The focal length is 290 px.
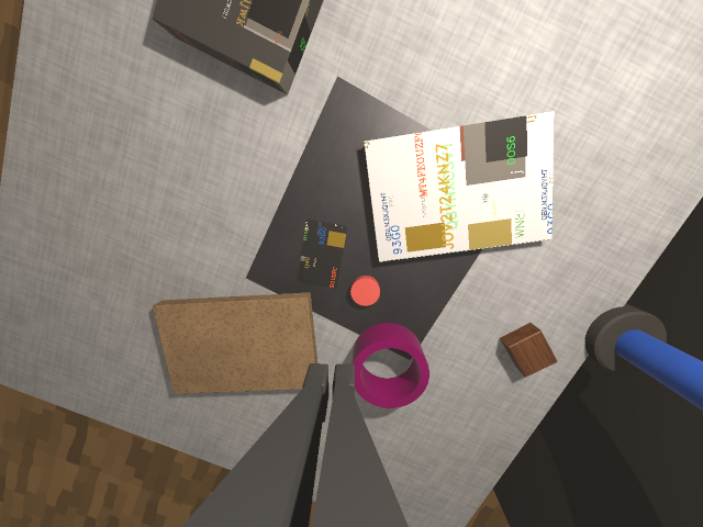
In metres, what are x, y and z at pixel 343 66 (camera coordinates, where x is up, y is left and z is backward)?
(0.226, 0.009, -0.333)

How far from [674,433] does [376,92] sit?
25.34 inches

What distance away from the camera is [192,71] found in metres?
0.340

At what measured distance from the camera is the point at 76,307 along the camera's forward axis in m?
0.417

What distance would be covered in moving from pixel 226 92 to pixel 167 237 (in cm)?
19.9

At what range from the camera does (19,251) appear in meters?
0.400

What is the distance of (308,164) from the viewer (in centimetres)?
35.9

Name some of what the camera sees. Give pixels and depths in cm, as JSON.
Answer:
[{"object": "box", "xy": [237, 342], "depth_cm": 39.6}, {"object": "book", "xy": [462, 187], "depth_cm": 34.2}, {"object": "block", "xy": [528, 349], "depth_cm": 37.9}, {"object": "cap", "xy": [365, 290], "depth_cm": 38.2}]

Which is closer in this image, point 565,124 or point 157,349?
point 565,124

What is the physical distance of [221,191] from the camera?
371 millimetres

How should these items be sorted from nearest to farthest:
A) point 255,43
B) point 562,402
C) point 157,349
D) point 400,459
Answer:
point 255,43
point 157,349
point 400,459
point 562,402

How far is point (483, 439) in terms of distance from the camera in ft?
1.461

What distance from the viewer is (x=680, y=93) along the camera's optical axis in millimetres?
328

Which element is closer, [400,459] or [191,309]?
[191,309]

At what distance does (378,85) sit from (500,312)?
1.076ft

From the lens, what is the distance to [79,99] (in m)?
0.351

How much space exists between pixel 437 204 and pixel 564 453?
0.587 metres

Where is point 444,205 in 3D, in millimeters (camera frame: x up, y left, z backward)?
(69, -111, -348)
